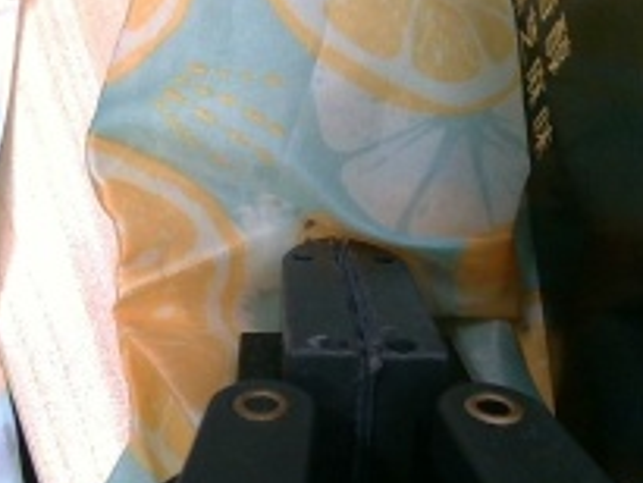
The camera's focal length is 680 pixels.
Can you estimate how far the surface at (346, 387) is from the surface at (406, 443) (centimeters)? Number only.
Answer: 0.9
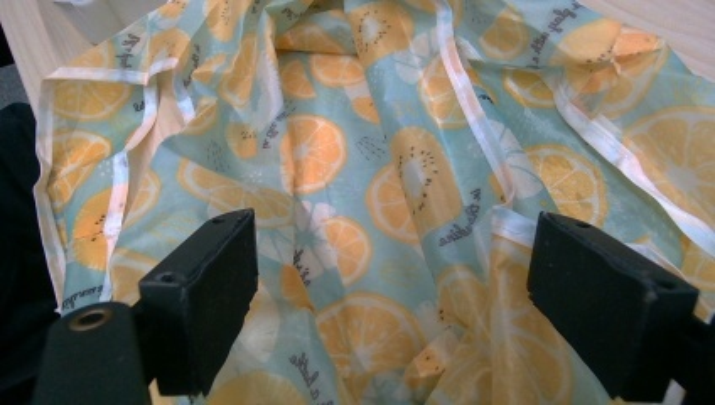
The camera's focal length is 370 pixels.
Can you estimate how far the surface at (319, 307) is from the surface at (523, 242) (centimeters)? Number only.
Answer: 9.0
